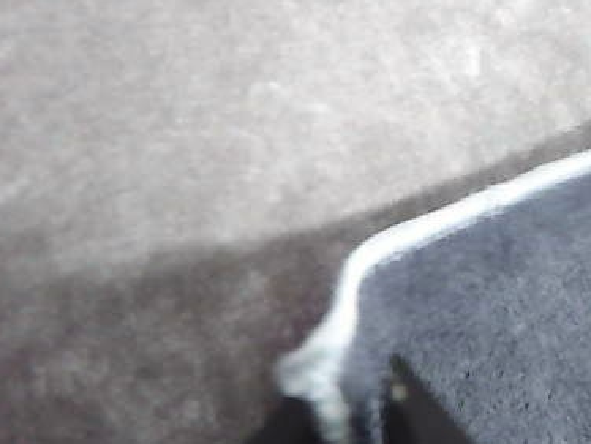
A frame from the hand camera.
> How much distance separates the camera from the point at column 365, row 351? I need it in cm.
15 cm.
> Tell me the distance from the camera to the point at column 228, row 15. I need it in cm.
14 cm.
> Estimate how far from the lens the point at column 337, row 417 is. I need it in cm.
11 cm.
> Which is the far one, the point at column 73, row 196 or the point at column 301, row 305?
The point at column 301, row 305.
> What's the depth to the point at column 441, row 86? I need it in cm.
18 cm.
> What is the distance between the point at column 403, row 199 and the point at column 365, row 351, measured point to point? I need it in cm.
4 cm.
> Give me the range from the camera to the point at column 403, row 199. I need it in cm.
16 cm.
